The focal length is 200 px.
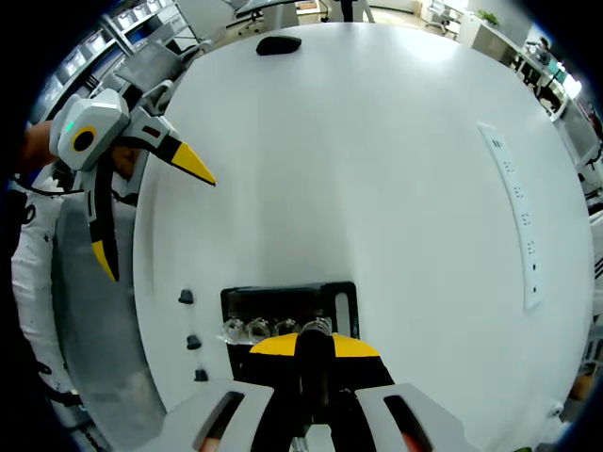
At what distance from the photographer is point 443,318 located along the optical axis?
16.3 centimetres

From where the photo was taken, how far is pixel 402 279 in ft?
0.58

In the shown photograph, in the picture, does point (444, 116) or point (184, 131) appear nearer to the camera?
point (444, 116)

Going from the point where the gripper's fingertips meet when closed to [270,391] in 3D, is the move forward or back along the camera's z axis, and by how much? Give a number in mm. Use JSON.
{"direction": "back", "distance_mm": 72}

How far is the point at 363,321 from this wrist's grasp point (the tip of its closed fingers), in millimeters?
67

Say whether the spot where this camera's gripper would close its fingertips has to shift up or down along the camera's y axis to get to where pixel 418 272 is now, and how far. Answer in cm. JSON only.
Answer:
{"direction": "up", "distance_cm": 3.0}

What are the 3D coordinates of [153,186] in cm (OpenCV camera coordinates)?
(-24.6, -8.3, 23.2)

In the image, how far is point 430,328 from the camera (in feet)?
0.54

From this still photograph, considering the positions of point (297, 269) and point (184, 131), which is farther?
point (184, 131)

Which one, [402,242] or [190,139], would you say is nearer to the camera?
[402,242]

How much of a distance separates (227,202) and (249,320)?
0.13 metres

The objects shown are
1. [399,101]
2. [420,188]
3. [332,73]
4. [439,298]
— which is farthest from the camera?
[332,73]

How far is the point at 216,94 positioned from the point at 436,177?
367mm

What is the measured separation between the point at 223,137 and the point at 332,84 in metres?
0.17

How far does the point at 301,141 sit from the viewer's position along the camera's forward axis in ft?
0.70

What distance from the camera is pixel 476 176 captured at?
0.18 m

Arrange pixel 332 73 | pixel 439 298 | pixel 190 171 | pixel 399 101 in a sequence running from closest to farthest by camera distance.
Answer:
pixel 190 171 → pixel 439 298 → pixel 399 101 → pixel 332 73

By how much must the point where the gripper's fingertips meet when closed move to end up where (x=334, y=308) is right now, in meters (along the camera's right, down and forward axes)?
(0.018, 0.002, 0.051)

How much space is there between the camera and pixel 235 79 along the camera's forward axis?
0.26m

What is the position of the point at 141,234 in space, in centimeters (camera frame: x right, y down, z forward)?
(-25.3, -0.9, 22.0)

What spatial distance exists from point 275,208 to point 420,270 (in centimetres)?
15.9

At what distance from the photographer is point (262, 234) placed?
0.647ft

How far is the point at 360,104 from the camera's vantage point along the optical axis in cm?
21.6

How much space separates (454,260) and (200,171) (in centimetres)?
25.8

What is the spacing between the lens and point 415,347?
16.2cm

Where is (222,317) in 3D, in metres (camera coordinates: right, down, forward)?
(-0.092, 0.081, 0.184)

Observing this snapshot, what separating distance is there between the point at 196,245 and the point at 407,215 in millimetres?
233
